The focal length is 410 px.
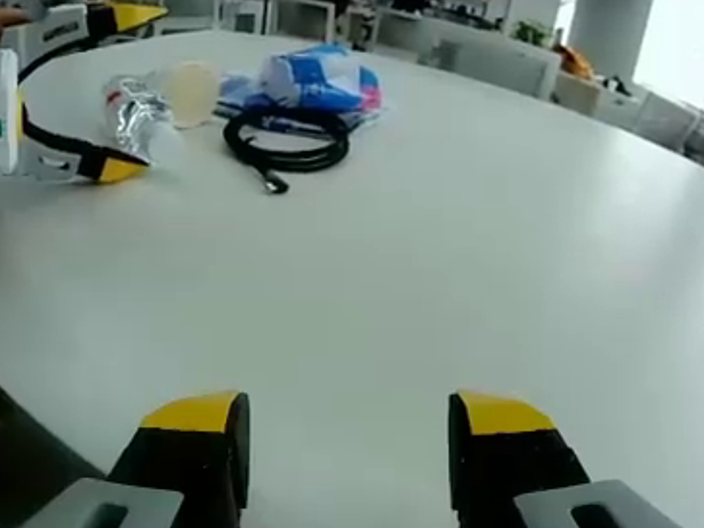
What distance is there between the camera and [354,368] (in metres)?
0.200

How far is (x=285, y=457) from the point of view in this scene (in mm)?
154

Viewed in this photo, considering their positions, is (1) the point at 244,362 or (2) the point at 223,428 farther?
(1) the point at 244,362

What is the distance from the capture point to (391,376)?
0.200 m

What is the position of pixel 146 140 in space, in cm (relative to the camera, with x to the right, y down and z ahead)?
(-17.4, -10.1, 30.3)

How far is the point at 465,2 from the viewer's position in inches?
179.53

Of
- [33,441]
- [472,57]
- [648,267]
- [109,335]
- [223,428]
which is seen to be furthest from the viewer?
[472,57]

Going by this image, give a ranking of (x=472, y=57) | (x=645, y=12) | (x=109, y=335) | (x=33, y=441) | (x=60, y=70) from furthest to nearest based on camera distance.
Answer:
(x=645, y=12) > (x=472, y=57) > (x=60, y=70) > (x=109, y=335) > (x=33, y=441)

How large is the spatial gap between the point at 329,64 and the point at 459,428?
1.599 feet

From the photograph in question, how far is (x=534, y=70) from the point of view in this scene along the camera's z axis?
1103 millimetres

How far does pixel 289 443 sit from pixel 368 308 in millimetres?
99

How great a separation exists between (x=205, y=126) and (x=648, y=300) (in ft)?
1.596

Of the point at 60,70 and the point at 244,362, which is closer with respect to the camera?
the point at 244,362

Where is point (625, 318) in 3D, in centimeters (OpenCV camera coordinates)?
(21.3, 4.8, 26.7)

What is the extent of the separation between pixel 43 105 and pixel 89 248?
38.1cm

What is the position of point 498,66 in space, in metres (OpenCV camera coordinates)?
(0.479, -0.621, 1.148)

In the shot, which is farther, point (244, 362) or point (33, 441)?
point (244, 362)

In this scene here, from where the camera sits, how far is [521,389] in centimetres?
20.3

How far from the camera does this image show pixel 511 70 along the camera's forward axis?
44.71 inches

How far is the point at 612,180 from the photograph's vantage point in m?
0.549

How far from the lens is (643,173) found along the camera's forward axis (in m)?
0.653

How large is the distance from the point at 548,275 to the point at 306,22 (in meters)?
2.875

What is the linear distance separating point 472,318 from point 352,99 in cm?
34.6
